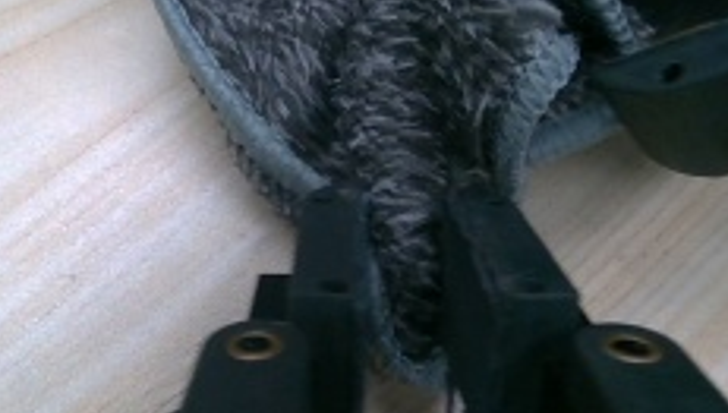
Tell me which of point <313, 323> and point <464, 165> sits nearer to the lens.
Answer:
point <313, 323>
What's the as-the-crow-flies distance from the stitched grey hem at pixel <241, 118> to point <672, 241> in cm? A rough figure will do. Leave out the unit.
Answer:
8
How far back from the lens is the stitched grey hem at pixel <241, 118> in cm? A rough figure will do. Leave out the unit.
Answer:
10
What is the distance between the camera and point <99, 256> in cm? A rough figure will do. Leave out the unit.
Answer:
11
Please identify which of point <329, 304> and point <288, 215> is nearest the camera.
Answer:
point <329, 304>
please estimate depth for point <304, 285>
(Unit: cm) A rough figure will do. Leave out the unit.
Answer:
7
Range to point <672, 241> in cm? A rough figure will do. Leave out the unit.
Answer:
12
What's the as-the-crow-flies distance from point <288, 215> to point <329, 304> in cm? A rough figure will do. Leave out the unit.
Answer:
5
